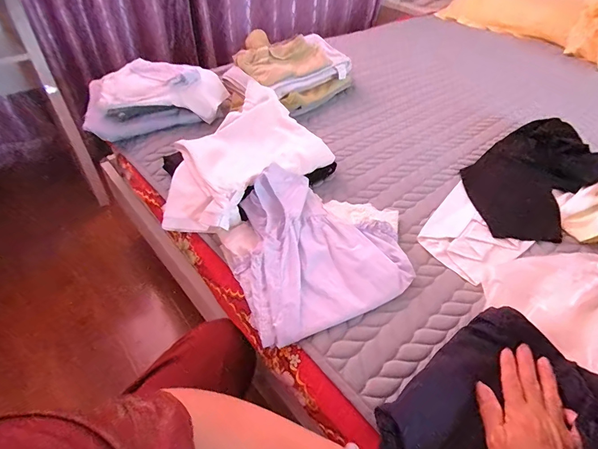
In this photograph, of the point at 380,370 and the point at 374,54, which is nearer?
the point at 380,370

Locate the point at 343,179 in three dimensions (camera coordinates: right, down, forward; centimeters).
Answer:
(9.0, -9.1, 71.0)

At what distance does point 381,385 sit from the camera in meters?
0.438

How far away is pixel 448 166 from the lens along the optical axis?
76.1 centimetres

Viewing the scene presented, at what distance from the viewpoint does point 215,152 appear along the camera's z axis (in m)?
0.730

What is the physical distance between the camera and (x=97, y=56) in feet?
4.678

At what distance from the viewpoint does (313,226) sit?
56.3 centimetres

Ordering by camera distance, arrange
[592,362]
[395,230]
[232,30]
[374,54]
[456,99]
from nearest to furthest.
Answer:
[592,362] → [395,230] → [456,99] → [374,54] → [232,30]

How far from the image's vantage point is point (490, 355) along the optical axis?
428mm

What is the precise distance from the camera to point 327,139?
2.689 ft

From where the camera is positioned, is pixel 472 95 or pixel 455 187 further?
pixel 472 95

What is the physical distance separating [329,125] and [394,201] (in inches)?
11.95

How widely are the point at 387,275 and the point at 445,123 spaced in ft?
1.898

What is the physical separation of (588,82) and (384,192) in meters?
0.982

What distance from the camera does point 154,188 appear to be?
736mm

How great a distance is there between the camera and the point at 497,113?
0.952 meters

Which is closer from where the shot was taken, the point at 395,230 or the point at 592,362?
the point at 592,362

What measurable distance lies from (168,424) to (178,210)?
398mm

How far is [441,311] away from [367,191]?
0.276m

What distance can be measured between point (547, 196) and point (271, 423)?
65.8 cm

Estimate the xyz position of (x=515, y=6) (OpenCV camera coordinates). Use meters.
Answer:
(0.930, -0.936, 1.508)

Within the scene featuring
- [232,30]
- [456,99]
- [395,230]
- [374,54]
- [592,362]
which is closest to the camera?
[592,362]

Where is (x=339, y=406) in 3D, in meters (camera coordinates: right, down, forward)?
(0.051, 0.228, 0.439)
